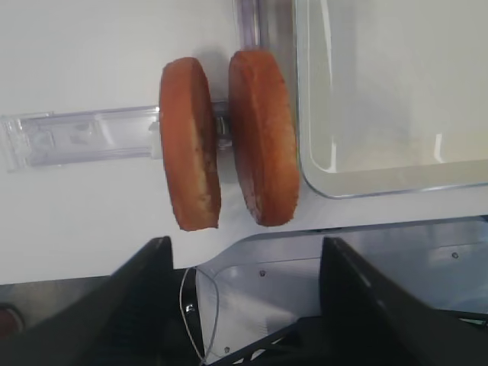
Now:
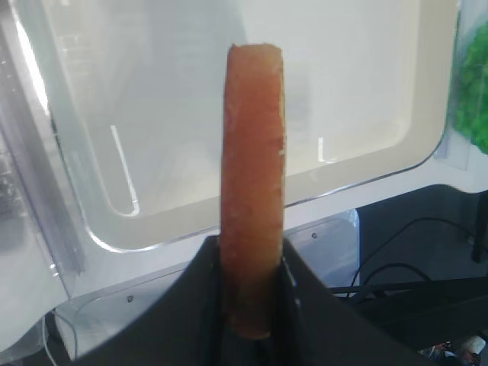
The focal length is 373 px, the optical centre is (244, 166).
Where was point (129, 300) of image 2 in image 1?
[261, 275]
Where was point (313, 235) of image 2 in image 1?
[454, 254]
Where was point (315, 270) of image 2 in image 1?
[449, 293]
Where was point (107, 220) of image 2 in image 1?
[310, 170]
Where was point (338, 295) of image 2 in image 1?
[479, 321]
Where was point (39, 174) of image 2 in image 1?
hidden
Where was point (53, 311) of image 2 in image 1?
[199, 268]
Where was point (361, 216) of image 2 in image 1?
out of view
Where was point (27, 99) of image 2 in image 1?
hidden
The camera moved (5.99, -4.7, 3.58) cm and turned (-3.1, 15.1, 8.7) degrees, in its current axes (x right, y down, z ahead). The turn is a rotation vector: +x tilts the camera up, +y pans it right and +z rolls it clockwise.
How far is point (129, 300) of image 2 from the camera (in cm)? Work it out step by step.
Match in image 1: (261, 275)
Lens distortion: small
Corrected for the turn = (261, 275) rotated by (3.1, -15.1, -8.7) degrees = (177, 259)
Disparity in x = 177 - 129 = 48 px
Pixels from centre = 177 - 244 = -67 px
Depth = (focal length * move right - pixels from centre * move ahead) / disparity = (373 * 5.99 - (-67) * 3.58) / 48 = (2234.27 - (-239.86)) / 48 = 2474.13 / 48 = 51.5 cm
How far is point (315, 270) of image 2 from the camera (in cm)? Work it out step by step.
Match in image 1: (449, 293)
Lens distortion: small
Corrected for the turn = (449, 293) rotated by (3.1, -15.1, -8.7) degrees = (346, 238)
Disparity in y = 238 - 270 = -32 px
Pixels from centre = 238 - 166 = 72 px
Depth = (focal length * move down - pixels from centre * move ahead) / disparity = (373 * (-4.7) - 72 * 3.58) / (-32) = (-1753.1 - 257.76) / (-32) = -2010.86 / (-32) = 62.8 cm
